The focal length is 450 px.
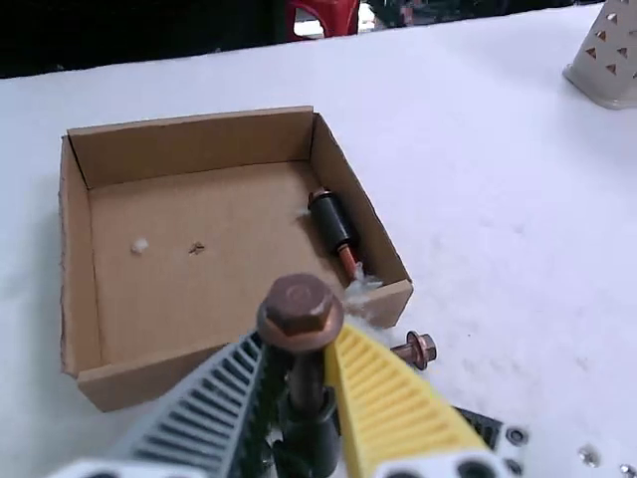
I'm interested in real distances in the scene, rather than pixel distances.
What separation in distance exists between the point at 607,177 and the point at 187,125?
0.326m

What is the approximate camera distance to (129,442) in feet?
0.279

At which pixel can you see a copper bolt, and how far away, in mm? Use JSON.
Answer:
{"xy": [300, 307], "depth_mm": 115}

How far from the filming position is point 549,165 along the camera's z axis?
1.190ft

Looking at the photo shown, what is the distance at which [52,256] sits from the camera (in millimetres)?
274

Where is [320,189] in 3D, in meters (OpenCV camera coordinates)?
(0.002, -0.033, 0.304)

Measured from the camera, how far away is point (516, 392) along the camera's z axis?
0.845 feet

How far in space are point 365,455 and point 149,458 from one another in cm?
4.0

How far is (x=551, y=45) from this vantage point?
1.514ft

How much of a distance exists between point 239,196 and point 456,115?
20.2 centimetres

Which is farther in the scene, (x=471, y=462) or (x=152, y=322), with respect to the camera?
(x=152, y=322)

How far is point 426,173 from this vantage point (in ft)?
1.127

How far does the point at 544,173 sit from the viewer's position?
35.7cm

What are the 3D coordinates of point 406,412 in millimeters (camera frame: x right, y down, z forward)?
(19, 37, 95)

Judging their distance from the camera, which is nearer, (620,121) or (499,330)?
(499,330)

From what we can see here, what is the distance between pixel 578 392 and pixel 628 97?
28.6cm

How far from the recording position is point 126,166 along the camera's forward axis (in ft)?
0.998

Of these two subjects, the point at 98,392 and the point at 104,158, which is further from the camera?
the point at 104,158
